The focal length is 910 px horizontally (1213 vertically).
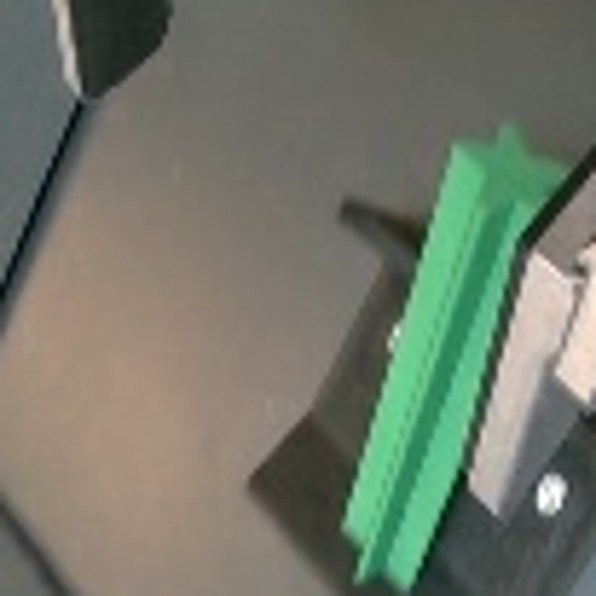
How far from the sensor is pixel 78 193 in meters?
0.464

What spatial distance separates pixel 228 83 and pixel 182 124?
0.028 metres

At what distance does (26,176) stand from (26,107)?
0.027 metres

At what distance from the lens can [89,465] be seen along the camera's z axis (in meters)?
0.459

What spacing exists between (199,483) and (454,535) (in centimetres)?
12.7

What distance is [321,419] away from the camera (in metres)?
0.397

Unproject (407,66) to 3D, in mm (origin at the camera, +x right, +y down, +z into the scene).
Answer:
(46, -73, 391)

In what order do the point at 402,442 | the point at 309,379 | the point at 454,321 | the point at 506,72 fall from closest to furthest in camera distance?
the point at 454,321, the point at 402,442, the point at 506,72, the point at 309,379

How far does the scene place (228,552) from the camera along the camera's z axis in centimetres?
42.4

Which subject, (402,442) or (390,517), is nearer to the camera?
(402,442)

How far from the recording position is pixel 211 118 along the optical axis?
0.432m

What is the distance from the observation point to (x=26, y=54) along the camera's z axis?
443 mm

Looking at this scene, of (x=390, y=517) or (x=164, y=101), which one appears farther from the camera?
(x=164, y=101)

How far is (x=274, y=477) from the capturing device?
1.250 feet

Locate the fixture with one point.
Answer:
[454,535]

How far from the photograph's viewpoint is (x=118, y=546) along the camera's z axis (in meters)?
0.451

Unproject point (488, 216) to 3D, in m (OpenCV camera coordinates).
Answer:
(0.053, -0.017, 0.259)

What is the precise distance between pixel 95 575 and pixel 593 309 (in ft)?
1.272
